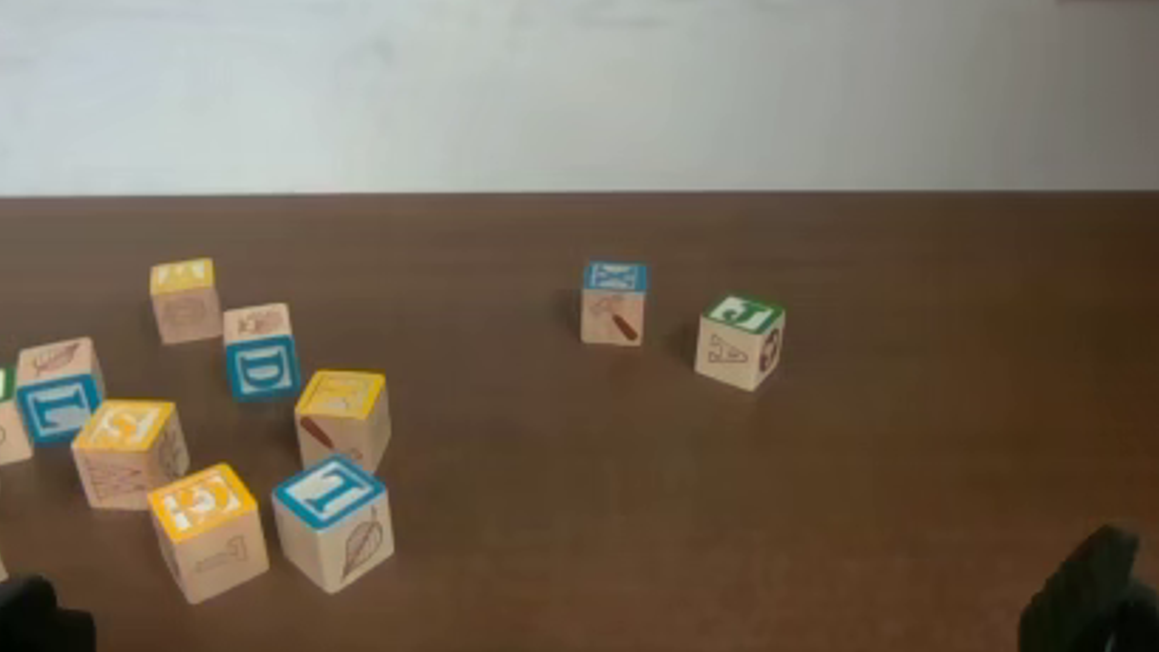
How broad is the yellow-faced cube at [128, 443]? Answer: 4.1 cm
